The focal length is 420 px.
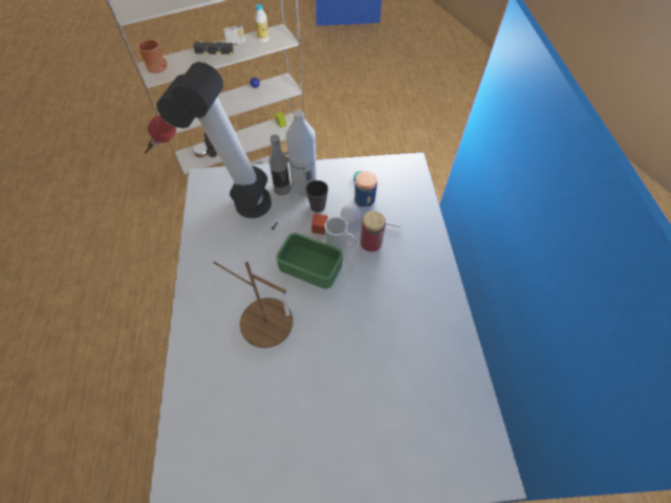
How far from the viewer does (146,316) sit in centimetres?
217.3

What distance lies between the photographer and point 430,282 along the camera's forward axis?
1.25 metres

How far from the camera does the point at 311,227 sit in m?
1.31

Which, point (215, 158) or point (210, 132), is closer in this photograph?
point (210, 132)

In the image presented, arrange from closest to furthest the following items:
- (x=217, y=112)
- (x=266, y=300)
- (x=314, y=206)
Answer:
(x=217, y=112)
(x=266, y=300)
(x=314, y=206)

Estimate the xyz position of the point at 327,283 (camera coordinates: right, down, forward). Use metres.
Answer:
(-0.023, 0.093, 1.205)

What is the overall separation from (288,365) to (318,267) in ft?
1.01

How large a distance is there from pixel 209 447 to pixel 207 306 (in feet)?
1.24

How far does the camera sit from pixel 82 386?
6.498 feet

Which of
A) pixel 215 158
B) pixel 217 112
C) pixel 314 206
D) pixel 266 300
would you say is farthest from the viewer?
pixel 215 158

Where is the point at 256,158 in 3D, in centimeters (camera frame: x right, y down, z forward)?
(-53.2, -62.3, 279.2)

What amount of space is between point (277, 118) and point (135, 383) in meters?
1.64

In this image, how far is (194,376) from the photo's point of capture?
1091 mm

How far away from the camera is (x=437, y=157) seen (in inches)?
110.63

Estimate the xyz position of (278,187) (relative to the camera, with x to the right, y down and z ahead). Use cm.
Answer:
(-19.1, -21.5, 138.9)

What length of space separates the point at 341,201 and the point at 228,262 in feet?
1.40

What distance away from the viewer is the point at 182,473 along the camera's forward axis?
971mm

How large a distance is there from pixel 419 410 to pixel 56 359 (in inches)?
74.07

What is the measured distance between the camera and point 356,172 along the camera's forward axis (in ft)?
4.81

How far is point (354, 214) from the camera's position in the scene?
1.31 metres

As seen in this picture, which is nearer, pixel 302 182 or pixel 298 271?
pixel 298 271

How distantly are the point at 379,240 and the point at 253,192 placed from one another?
1.350 feet
